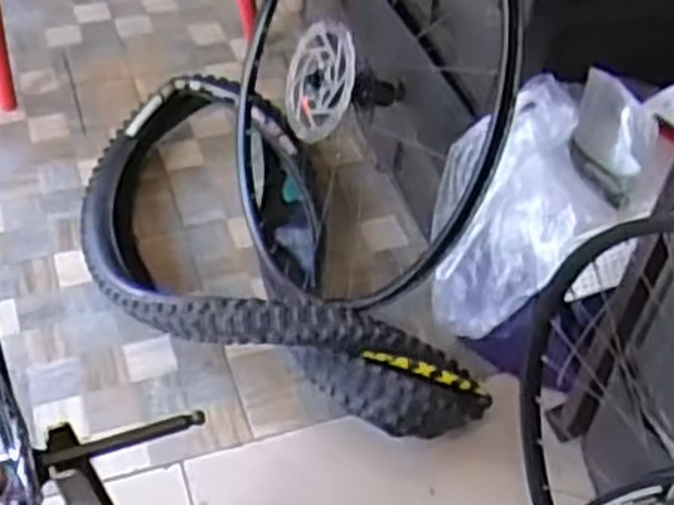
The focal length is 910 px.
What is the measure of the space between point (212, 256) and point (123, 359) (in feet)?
0.737

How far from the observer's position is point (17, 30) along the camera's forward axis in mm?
1721

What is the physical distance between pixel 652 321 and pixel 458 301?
0.786 ft

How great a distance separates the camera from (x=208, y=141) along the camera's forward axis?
5.178ft

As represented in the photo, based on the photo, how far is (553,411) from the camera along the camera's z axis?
119.6 centimetres

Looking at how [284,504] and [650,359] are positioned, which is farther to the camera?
[284,504]

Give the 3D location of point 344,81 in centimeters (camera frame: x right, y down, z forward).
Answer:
(0.9, -21.3, 113.6)

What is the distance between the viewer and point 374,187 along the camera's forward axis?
1.502 metres

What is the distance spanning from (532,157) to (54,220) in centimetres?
75.2

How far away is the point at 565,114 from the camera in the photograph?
1.012 m

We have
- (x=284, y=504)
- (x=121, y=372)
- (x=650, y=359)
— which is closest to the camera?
(x=650, y=359)

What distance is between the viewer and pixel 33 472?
0.542m

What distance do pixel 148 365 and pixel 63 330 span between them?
0.140m

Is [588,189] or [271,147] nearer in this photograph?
[588,189]

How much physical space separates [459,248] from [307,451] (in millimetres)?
323

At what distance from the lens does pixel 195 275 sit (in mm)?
1353

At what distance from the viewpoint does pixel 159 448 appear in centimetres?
115.8

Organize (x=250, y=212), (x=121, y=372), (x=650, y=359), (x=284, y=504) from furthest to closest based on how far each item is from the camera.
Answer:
(x=250, y=212) > (x=121, y=372) > (x=284, y=504) > (x=650, y=359)

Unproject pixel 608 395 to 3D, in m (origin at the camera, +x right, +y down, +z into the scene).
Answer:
(0.312, 0.164, 1.059)

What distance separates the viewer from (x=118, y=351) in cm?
125.0

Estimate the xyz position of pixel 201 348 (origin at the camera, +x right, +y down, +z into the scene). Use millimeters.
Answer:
(-189, 134, 1263)

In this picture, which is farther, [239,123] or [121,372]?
[239,123]

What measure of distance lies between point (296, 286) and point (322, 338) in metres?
0.202
